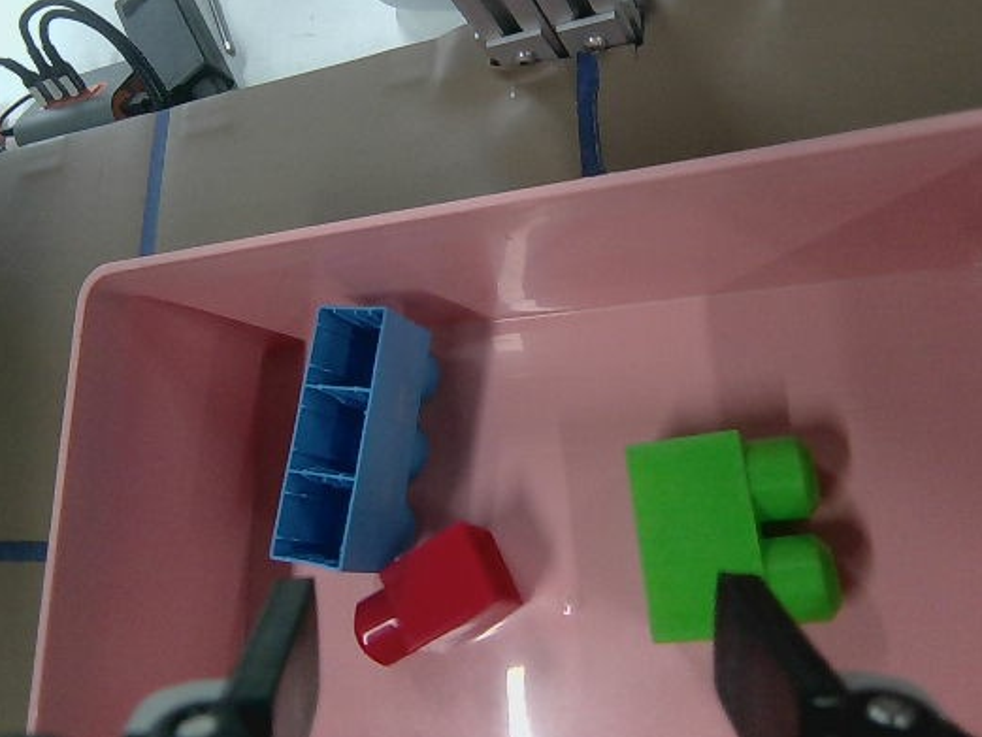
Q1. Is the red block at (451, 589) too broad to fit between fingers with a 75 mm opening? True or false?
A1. False

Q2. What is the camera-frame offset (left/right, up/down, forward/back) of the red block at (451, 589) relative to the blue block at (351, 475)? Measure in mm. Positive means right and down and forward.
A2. [39, 38, -19]

